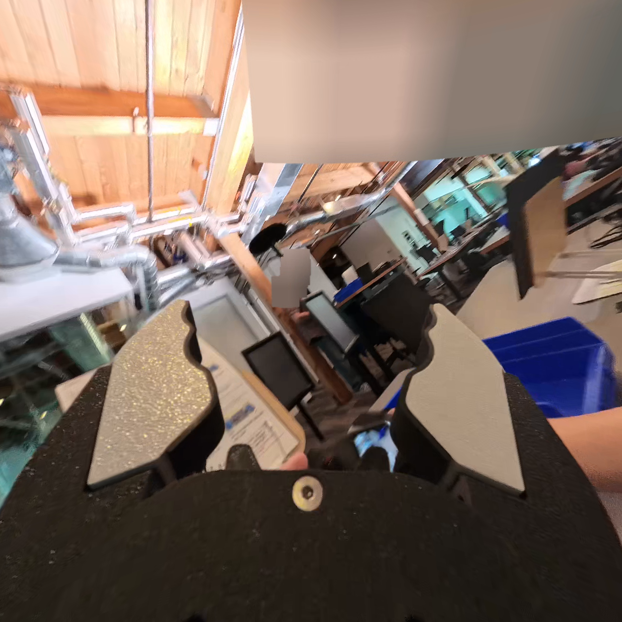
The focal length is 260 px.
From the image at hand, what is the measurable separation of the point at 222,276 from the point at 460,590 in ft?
15.912

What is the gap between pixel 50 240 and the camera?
216.1cm

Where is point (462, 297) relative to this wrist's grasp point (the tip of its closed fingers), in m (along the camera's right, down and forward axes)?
(2.463, -0.206, 4.107)

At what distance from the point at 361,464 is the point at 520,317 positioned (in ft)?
3.263

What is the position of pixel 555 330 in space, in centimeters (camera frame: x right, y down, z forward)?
(39.7, 3.1, 42.3)

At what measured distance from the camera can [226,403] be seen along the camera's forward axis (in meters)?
0.538

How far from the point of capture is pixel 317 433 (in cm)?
111.6

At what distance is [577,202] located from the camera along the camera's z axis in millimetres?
1339

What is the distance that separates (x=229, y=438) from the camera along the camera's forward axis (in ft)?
1.630

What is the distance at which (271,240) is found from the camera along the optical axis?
2.325 metres

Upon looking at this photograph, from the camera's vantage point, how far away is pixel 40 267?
2203 millimetres

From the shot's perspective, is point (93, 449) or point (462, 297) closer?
point (93, 449)

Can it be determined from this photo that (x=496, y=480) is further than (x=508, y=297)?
No

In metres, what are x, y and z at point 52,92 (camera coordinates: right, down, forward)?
(-1.779, -1.509, 1.799)

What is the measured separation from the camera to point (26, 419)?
493.6 centimetres

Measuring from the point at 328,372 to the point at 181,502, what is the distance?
335.8 cm

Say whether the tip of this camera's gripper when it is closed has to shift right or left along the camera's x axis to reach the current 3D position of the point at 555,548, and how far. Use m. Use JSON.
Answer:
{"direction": "right", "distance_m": 0.045}

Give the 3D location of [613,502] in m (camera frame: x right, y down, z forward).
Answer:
(0.303, 0.192, 0.261)

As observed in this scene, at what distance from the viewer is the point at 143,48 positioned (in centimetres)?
194.6

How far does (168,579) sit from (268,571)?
15mm

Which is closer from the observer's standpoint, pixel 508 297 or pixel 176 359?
pixel 176 359

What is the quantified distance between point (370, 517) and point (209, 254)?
3.956 m

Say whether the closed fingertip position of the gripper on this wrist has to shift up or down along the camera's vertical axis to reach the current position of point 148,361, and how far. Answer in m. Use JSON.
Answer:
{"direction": "down", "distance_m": 0.024}

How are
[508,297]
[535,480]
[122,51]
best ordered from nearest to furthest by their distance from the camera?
[535,480], [508,297], [122,51]

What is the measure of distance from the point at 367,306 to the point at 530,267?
76.6 centimetres

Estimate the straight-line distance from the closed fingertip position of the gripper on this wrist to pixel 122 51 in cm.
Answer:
289.1

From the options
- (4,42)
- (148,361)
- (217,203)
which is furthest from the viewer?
(217,203)
